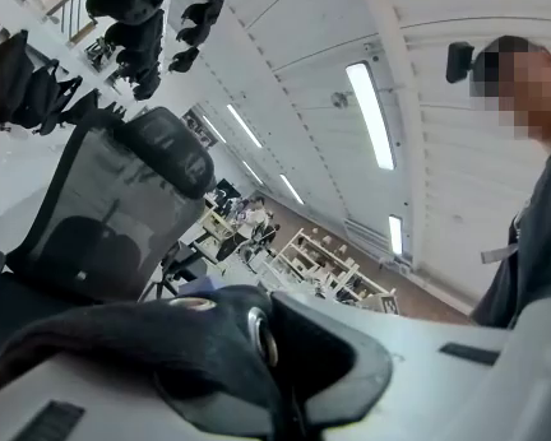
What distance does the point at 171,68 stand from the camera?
4.533ft

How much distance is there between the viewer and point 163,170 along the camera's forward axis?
22.38 inches

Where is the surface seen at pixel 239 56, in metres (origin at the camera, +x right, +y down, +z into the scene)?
(-0.616, -2.832, 2.598)

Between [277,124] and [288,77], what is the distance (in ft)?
4.64

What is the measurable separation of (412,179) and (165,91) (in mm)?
5781

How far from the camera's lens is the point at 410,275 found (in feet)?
12.46

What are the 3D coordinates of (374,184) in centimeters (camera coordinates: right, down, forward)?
(172.1, -60.1, 310.3)

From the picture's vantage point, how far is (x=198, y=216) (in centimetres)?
74.9

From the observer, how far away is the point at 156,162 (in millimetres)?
537

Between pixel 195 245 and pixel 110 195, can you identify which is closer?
pixel 110 195

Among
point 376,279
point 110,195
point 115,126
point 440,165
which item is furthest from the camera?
point 376,279

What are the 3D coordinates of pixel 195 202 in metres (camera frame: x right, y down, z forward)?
(-0.316, -0.070, 0.725)

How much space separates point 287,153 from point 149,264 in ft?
14.55

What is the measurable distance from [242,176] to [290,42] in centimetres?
410.2

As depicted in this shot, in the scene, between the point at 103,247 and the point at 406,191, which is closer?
the point at 103,247

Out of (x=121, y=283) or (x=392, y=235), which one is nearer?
(x=121, y=283)

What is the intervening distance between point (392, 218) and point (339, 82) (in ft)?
6.90

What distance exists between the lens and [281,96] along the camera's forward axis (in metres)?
2.86

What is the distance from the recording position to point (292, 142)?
3945mm

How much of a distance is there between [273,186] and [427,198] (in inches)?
161.19

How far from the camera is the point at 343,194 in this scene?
13.906 ft

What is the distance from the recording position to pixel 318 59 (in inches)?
69.88

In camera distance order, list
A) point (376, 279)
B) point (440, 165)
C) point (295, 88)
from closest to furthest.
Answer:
point (440, 165) < point (295, 88) < point (376, 279)
